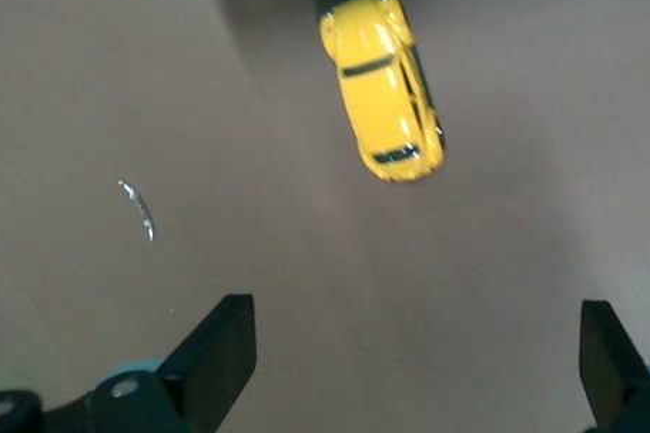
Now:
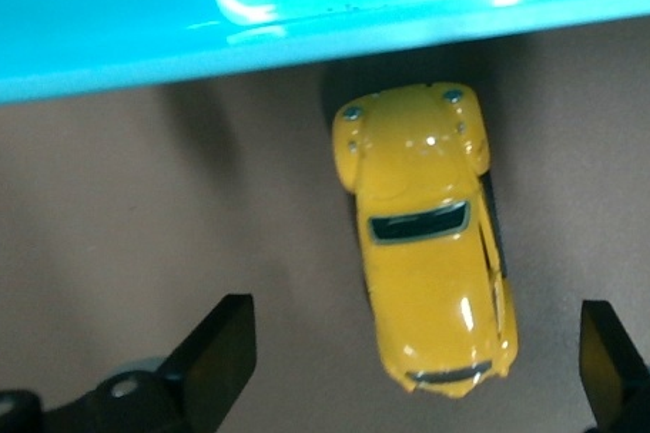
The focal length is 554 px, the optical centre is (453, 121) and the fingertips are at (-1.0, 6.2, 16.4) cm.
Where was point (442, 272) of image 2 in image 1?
[382, 91]
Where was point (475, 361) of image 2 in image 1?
[409, 143]
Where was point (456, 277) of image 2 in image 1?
[390, 93]
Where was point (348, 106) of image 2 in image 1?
[327, 10]
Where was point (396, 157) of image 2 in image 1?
[353, 34]
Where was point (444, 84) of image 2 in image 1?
out of view
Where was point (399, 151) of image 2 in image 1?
[355, 30]
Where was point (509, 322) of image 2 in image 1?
[432, 129]
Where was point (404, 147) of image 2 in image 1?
[357, 28]
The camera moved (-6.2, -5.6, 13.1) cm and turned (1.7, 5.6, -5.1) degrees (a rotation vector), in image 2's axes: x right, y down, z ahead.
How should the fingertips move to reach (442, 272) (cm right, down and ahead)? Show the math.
Match in image 1: (382, 91)
Lens distortion: small
Without the rotation = (382, 91) rotated by (-1.7, -5.6, 5.1) degrees = (329, 98)
Parallax in y = 98 - 272 = -174 px
Pixels from centre = 98 - 121 = -23 px
Depth = (focal length · move down - pixels from centre · move ahead) / parallax = (554 · (-5.6) - (-23) · 13.1) / (-174) = (-3102.4 - (-301.3)) / (-174) = -2801.1 / (-174) = 16.1 cm
Right of the camera = (x - centre x) · depth / focal length = (442 - 453) · 16.1 / 554 = -0.3 cm
Down from the camera = (y - centre y) · depth / focal length = (272 - 121) · 16.1 / 554 = 4.4 cm
From the fingertips = (right, down, depth) - fingertips = (-0.3, 4.4, 16.1) - (-1.0, 6.2, 16.4) = (0.7, -1.8, -0.3) cm
Between the fingers? no
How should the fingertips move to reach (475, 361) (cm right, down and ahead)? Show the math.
Match in image 1: (409, 143)
Lens distortion: small
Without the rotation = (409, 143) rotated by (-1.7, -5.6, 5.1) degrees = (351, 153)
Parallax in y = 153 - 361 = -208 px
Pixels from centre = 153 - 121 = 32 px
Depth = (focal length · move down - pixels from centre · move ahead) / parallax = (554 · (-5.6) - 32 · 13.1) / (-208) = (-3102.4 - 419.2) / (-208) = -3521.6 / (-208) = 16.9 cm
Right of the camera = (x - centre x) · depth / focal length = (475 - 453) · 16.9 / 554 = 0.7 cm
Down from the camera = (y - centre y) · depth / focal length = (361 - 121) · 16.9 / 554 = 7.3 cm
From the fingertips = (right, down, depth) - fingertips = (0.7, 7.3, 16.9) - (-1.0, 6.2, 16.4) = (1.7, 1.1, 0.5) cm
Between the fingers? maybe
